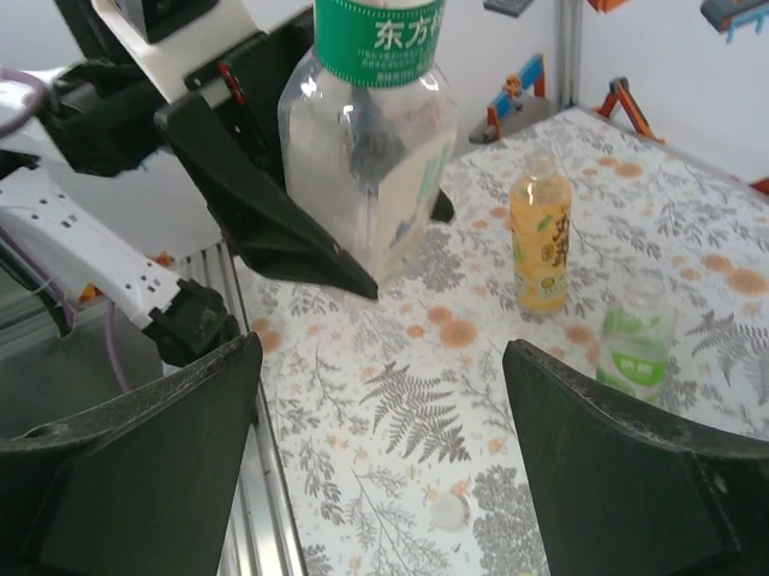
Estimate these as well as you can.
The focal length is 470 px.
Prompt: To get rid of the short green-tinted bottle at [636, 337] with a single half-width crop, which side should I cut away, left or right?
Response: Right.

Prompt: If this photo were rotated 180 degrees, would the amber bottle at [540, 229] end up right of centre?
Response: No.

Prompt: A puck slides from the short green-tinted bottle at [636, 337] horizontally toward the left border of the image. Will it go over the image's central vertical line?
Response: Yes.

